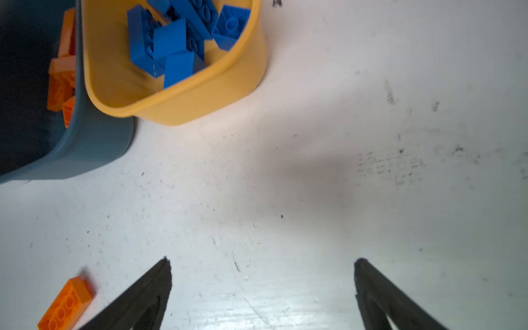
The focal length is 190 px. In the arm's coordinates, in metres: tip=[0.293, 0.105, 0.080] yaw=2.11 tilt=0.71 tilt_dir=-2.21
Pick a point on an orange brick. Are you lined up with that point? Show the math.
Orange brick: pixel (61, 316)
Spot straight below the gripper: (286, 239)
Gap right in the picture ≈ -0.249 m
Gap up in the picture ≈ -0.085 m
Picture right, in the arm's axes = (cos(yaw), sin(yaw)) = (cos(2.11), sin(2.11)) = (-0.513, 0.858)
Picture up, in the arm's axes = (-sin(yaw), cos(yaw)) = (-0.858, -0.513)
Move = gap right × picture right + gap up × picture up = -0.249 × (-0.513, 0.858) + (-0.085) × (-0.858, -0.513) = (0.201, -0.170) m
Target = tip + move = (0.293, 0.105) + (0.201, -0.170) = (0.494, -0.065) m
Distance to move = √(0.201² + (-0.170)²) = 0.263 m
Lined up (within 0.02 m)? 0.263 ≥ 0.02, so no
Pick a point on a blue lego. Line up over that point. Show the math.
Blue lego: pixel (233, 17)
Spot straight below the gripper: (286, 239)
Gap right in the picture ≈ -0.039 m
Gap up in the picture ≈ 0.192 m
Picture right, in the arm's axes = (cos(yaw), sin(yaw)) = (cos(2.11), sin(2.11)) = (-0.513, 0.858)
Picture up, in the arm's axes = (-sin(yaw), cos(yaw)) = (-0.858, -0.513)
Move = gap right × picture right + gap up × picture up = -0.039 × (-0.513, 0.858) + 0.192 × (-0.858, -0.513) = (-0.145, -0.132) m
Target = tip + move = (0.293, 0.105) + (-0.145, -0.132) = (0.148, -0.027) m
Distance to move = √((-0.145)² + (-0.132)²) = 0.196 m
Lined up before moving (within 0.02 m)? 0.196 ≥ 0.02, so no
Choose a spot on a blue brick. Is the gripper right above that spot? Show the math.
Blue brick: pixel (176, 38)
Spot straight below the gripper: (286, 239)
Gap right in the picture ≈ -0.094 m
Gap up in the picture ≈ 0.176 m
Picture right, in the arm's axes = (cos(yaw), sin(yaw)) = (cos(2.11), sin(2.11)) = (-0.513, 0.858)
Picture up, in the arm's axes = (-sin(yaw), cos(yaw)) = (-0.858, -0.513)
Move = gap right × picture right + gap up × picture up = -0.094 × (-0.513, 0.858) + 0.176 × (-0.858, -0.513) = (-0.103, -0.171) m
Target = tip + move = (0.293, 0.105) + (-0.103, -0.171) = (0.190, -0.066) m
Distance to move = √((-0.103)² + (-0.171)²) = 0.200 m
Lined up (within 0.02 m)? 0.200 ≥ 0.02, so no
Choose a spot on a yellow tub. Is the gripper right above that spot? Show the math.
Yellow tub: pixel (125, 93)
Spot straight below the gripper: (286, 239)
Gap right in the picture ≈ -0.150 m
Gap up in the picture ≈ 0.131 m
Picture right, in the arm's axes = (cos(yaw), sin(yaw)) = (cos(2.11), sin(2.11)) = (-0.513, 0.858)
Picture up, in the arm's axes = (-sin(yaw), cos(yaw)) = (-0.858, -0.513)
Move = gap right × picture right + gap up × picture up = -0.150 × (-0.513, 0.858) + 0.131 × (-0.858, -0.513) = (-0.035, -0.196) m
Target = tip + move = (0.293, 0.105) + (-0.035, -0.196) = (0.258, -0.091) m
Distance to move = √((-0.035)² + (-0.196)²) = 0.199 m
Lined up (within 0.02 m)? 0.199 ≥ 0.02, so no
